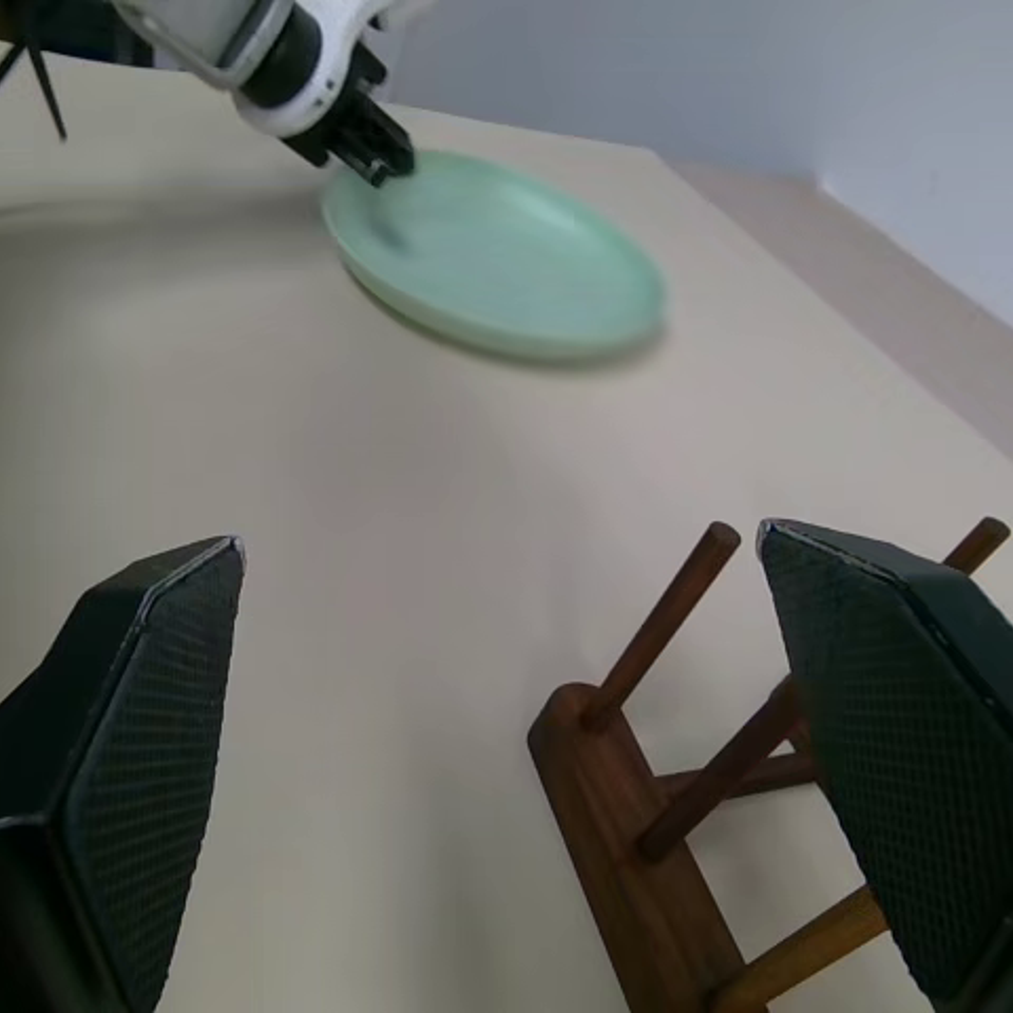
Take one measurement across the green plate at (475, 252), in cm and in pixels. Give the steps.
Real size ≈ 19.1 cm
Edge pixels: (324, 202), (660, 314)
Apparent size = sqrt((660 - 324)^2 + (314 - 202)^2) = 354 px
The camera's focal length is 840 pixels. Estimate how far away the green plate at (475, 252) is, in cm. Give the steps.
Depth = focal length * real size / apparent size = 840 * 19.1 / 354 = 45.3 cm
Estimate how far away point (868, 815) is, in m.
0.078
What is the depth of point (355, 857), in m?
0.210
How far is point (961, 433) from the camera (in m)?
0.471
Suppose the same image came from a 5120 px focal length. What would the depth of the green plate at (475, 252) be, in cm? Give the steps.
Depth = focal length * real size / apparent size = 5120 * 19.1 / 354 = 276.2 cm
